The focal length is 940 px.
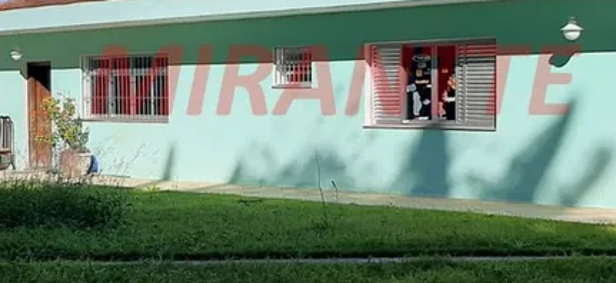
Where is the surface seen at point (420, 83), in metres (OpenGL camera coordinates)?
(1.57, 0.80, -12.94)

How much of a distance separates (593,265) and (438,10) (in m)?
5.97

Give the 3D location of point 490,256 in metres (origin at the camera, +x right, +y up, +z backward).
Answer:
(1.54, -0.97, -7.87)

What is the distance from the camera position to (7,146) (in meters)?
18.0

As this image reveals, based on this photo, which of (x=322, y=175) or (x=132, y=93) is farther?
(x=132, y=93)

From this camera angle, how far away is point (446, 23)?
1241 centimetres

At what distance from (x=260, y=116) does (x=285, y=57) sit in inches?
39.1

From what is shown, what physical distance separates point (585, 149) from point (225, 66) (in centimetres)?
596

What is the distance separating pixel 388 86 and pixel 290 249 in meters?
5.61

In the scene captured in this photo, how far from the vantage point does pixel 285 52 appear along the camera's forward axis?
14238mm

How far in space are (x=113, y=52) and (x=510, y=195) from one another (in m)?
7.72

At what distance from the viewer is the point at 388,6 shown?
12699mm

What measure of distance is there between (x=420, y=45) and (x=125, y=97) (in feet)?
19.7

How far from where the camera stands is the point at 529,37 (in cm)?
1175

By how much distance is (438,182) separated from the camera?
12.7 meters

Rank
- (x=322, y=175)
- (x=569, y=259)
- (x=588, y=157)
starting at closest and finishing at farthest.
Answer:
(x=569, y=259)
(x=588, y=157)
(x=322, y=175)

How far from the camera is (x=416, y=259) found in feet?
24.5

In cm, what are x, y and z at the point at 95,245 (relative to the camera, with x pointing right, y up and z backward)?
(-181, -88, -807)

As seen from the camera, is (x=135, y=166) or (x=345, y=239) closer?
(x=345, y=239)

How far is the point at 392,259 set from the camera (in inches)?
303

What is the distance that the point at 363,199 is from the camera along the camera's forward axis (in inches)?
493

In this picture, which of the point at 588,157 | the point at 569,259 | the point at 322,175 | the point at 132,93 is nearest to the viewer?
the point at 569,259

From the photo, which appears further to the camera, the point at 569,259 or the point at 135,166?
the point at 135,166
